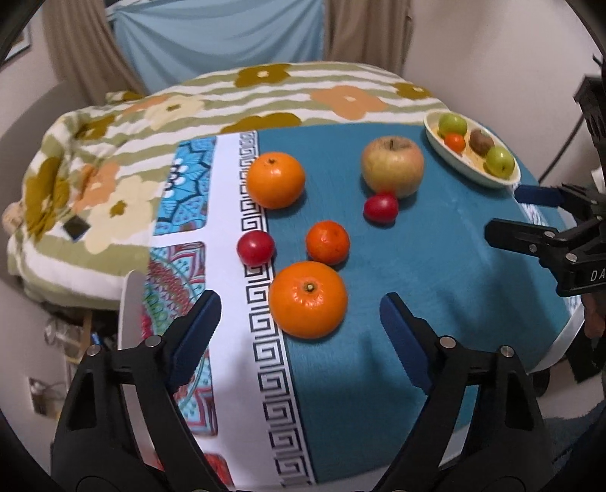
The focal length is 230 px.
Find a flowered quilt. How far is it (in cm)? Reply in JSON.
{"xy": [116, 151], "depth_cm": 65.6}
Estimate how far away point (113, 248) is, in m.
0.414
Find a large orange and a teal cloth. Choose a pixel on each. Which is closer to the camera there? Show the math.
Large orange: pixel (308, 294), depth ≈ 14.9 cm
Teal cloth: pixel (484, 296), depth ≈ 18.2 cm
Comparison: 14.9 < 18.2
Closer to the camera: large orange
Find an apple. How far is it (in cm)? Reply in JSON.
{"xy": [392, 161], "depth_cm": 20.8}
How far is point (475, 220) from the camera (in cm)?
23.8
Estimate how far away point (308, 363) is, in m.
0.160
